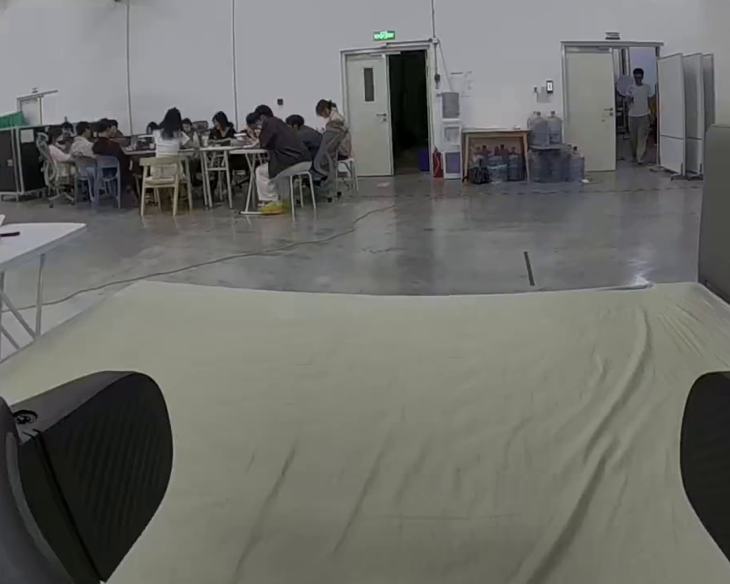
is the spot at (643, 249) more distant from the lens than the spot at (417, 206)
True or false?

false

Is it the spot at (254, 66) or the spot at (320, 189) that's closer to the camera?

The nearer one is the spot at (320, 189).

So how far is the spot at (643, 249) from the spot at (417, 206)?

Close to 2.72 meters.

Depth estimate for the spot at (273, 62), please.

Looks like 6.94 meters.

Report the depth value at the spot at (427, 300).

Looks like 1.42 meters.

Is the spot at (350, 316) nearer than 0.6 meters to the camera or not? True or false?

false

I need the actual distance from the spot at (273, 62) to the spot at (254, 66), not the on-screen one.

Approximately 0.37 meters.

